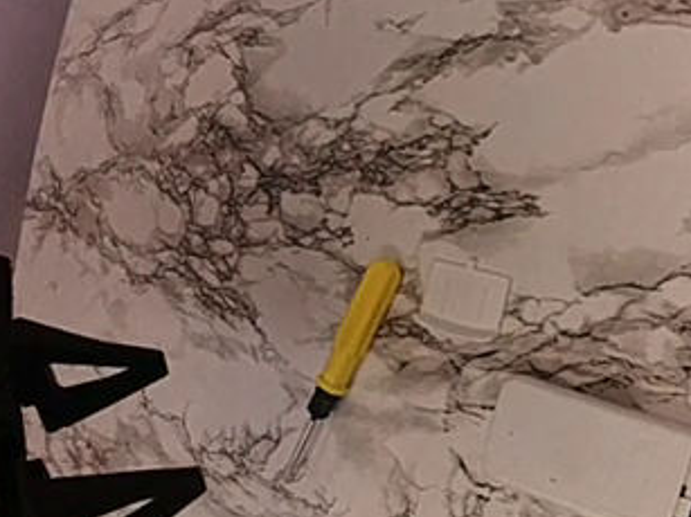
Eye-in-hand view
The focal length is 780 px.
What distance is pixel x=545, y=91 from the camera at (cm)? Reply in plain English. Around 39 cm.
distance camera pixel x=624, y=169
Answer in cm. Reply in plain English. Looks like 35 cm.
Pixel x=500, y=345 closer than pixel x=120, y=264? yes
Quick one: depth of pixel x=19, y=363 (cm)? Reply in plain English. Approximately 35 cm.
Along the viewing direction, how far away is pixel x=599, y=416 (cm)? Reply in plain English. Roughly 33 cm.
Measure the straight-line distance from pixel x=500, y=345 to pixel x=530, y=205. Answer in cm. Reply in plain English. It's about 7 cm.
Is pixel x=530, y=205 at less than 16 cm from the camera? no
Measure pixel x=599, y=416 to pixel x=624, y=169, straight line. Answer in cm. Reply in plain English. Straight line: 12 cm.
